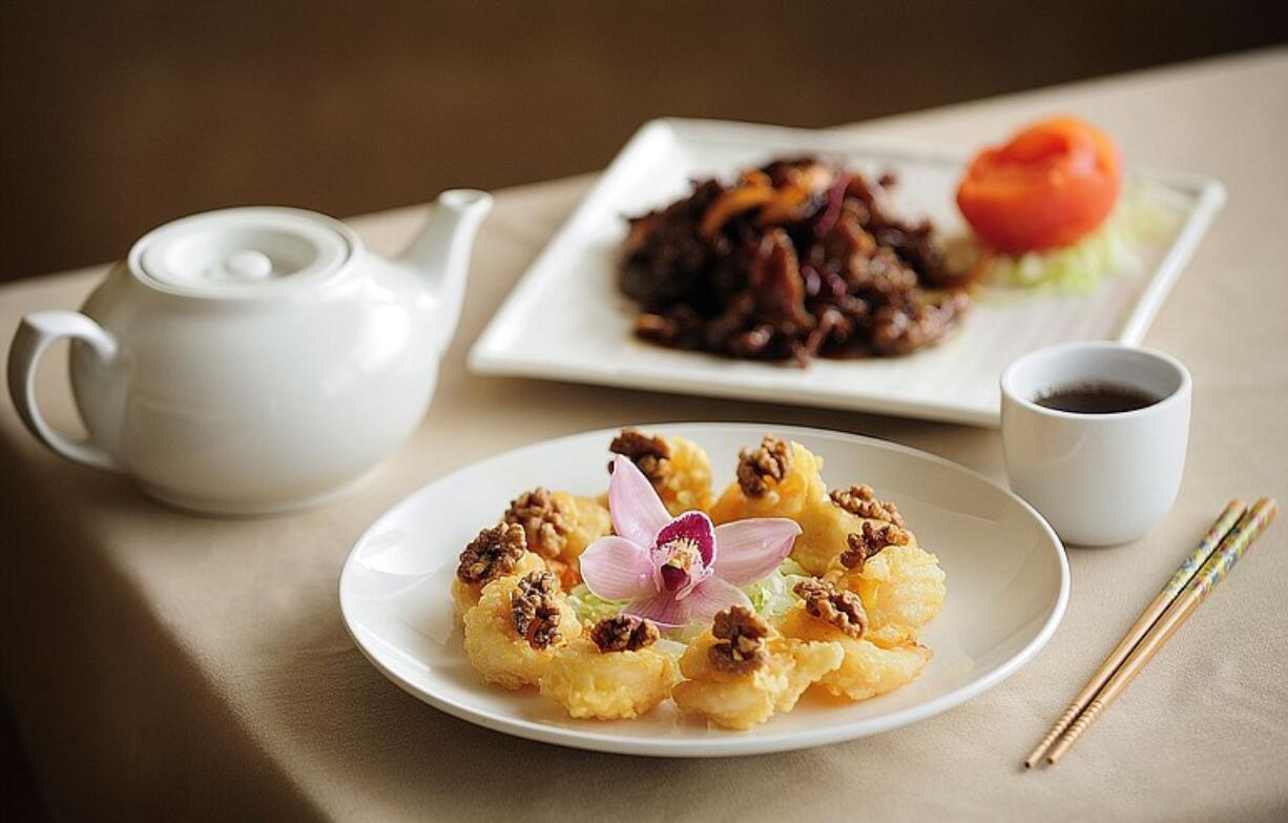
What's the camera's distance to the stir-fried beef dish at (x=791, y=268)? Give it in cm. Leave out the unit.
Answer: 103.9
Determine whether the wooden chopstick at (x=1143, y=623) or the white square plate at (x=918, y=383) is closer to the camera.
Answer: wooden chopstick
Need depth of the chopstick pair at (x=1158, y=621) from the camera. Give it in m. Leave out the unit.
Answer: 0.809
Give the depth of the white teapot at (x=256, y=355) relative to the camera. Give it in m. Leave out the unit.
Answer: 0.881
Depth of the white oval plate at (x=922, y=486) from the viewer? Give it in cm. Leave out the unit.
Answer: 85.9
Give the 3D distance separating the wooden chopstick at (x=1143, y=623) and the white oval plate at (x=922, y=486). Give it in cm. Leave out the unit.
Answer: 9.7
